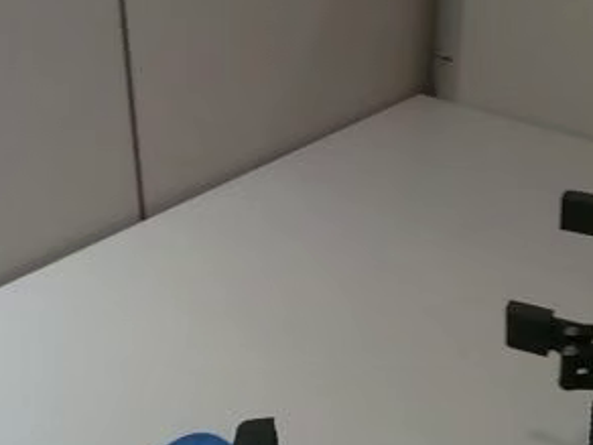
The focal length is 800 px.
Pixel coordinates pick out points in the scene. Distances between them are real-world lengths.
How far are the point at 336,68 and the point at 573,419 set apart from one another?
481 millimetres

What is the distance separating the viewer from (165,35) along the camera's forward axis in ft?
2.089

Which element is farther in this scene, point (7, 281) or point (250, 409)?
point (7, 281)

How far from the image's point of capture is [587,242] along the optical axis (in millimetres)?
632

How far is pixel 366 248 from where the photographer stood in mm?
634

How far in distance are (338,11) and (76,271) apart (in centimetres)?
37.5

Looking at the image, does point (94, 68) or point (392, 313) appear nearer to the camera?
point (392, 313)

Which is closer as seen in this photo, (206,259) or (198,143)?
(206,259)

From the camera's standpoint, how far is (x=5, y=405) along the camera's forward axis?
476mm

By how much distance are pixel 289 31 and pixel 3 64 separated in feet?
0.954

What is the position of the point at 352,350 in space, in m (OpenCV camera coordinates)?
(0.036, 0.081, 0.516)

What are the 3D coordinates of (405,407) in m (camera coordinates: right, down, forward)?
(0.064, 0.107, 0.467)

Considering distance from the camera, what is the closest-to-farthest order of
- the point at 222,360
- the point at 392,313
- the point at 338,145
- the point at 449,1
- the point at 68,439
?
the point at 68,439
the point at 222,360
the point at 392,313
the point at 338,145
the point at 449,1

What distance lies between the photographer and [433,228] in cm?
66.0

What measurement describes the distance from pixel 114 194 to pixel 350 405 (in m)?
0.281

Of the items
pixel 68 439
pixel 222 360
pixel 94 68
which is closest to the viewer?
pixel 68 439

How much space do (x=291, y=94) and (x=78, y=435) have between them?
1.389 feet

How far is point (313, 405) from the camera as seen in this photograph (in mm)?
472

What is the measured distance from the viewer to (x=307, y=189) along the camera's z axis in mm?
732

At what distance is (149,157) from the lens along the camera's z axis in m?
0.667

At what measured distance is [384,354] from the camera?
513 millimetres

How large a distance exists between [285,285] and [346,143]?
0.280 m

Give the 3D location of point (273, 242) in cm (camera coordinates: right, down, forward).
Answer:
(-1.7, 1.5, 64.2)
